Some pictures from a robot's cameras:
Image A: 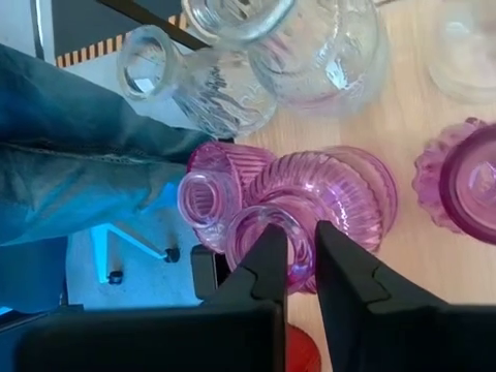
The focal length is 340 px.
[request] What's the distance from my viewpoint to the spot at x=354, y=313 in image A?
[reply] Around 6.6 cm.
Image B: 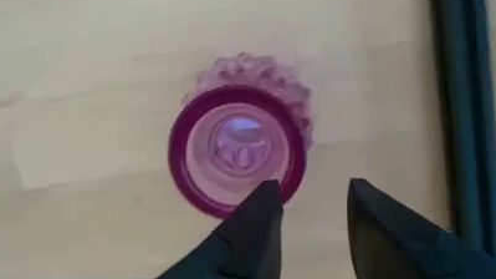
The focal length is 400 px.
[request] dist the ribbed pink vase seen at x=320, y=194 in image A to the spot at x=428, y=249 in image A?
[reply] Around 12.7 cm.
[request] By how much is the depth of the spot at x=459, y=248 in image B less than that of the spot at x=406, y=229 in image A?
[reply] 14.4 cm.
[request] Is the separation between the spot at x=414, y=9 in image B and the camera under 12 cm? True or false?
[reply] False.
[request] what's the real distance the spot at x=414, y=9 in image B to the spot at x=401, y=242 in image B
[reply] Around 16.8 cm.
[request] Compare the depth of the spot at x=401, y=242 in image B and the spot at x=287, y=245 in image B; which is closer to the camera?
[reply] The spot at x=401, y=242 in image B.
